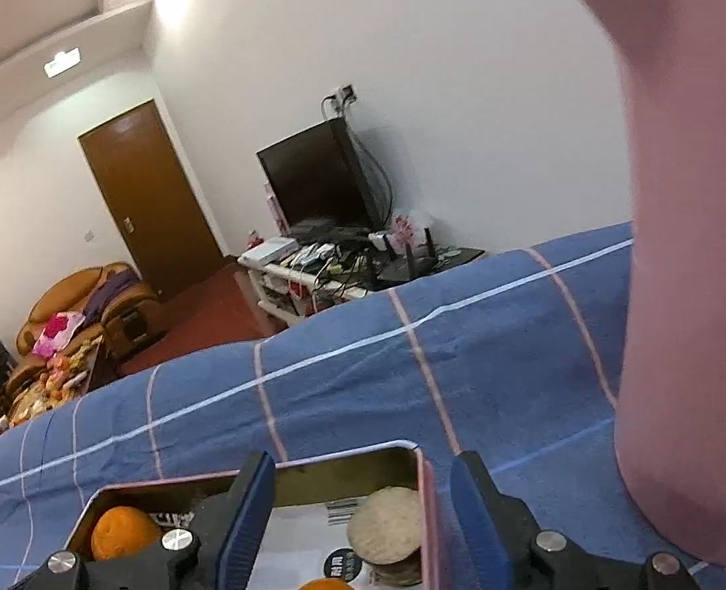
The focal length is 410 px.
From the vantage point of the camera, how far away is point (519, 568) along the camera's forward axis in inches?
2.46

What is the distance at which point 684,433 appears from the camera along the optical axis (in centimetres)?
10.3

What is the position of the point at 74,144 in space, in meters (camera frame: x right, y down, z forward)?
(-2.918, -1.674, 3.257)

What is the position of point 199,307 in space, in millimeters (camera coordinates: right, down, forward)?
(-1457, 78, 3468)

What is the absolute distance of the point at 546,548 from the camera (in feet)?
0.210

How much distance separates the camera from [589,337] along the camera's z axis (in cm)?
19.6

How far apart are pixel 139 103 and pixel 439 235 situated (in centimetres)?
387.5

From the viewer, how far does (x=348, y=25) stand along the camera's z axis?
1.245 m

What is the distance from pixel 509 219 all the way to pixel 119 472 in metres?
1.164

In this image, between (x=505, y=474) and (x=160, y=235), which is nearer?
(x=505, y=474)

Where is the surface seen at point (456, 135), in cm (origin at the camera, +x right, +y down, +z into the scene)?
(27.9, -48.8, 115.8)

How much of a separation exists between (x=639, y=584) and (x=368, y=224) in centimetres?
150.5

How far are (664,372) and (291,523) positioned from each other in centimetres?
17.9

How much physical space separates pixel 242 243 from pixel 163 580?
386.8 centimetres

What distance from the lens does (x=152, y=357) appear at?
9.260 ft

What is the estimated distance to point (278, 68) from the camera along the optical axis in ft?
5.686

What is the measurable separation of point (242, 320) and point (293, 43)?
190.9 cm

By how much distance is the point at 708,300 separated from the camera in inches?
3.32

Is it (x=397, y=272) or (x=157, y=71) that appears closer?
(x=397, y=272)

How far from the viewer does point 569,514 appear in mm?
139

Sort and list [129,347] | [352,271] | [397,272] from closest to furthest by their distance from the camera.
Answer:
[397,272]
[352,271]
[129,347]

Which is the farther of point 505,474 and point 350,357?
point 350,357

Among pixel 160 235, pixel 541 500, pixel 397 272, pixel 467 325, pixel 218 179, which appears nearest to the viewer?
pixel 541 500
